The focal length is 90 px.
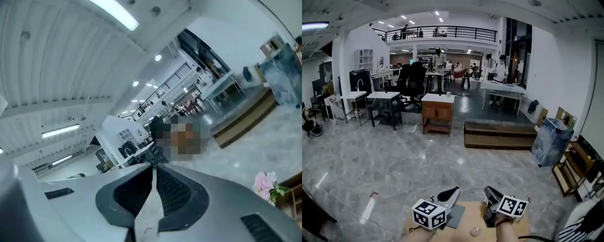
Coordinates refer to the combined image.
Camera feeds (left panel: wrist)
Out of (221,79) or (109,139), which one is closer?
(221,79)

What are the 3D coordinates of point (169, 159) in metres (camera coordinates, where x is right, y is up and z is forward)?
(0.569, -1.208, 2.683)

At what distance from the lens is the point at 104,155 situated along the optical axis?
15.117 feet

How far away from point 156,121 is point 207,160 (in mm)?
2195

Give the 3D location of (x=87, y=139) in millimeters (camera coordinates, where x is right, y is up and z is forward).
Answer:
(-3526, -1071, 4367)

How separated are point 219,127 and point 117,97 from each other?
10.152 ft

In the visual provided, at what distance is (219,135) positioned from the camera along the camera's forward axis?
1632 millimetres

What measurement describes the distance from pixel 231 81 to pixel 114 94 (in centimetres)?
390.0

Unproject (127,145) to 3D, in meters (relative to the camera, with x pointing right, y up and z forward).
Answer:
(-0.988, -1.027, 3.551)

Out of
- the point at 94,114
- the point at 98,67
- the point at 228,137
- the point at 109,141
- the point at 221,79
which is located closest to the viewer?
the point at 228,137

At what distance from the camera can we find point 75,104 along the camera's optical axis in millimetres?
1898

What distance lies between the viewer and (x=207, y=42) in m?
2.260

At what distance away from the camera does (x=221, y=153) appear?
1313 mm

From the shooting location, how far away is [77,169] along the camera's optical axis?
4018 millimetres

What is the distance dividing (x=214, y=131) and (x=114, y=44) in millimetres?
2875

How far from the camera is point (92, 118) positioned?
10.821 feet

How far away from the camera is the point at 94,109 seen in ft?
9.560

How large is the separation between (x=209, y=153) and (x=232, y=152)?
530 millimetres

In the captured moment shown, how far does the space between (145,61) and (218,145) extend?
2730mm

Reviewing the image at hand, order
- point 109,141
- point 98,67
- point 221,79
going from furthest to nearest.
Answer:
point 109,141 → point 221,79 → point 98,67

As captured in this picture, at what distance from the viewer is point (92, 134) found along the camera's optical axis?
161.69 inches

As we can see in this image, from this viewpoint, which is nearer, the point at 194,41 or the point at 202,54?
the point at 194,41

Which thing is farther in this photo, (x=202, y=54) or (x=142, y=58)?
(x=202, y=54)
